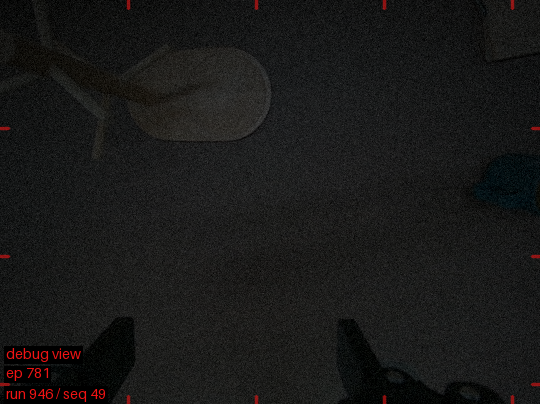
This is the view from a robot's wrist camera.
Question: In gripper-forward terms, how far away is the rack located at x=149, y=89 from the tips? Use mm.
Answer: 364

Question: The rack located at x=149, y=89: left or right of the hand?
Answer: left

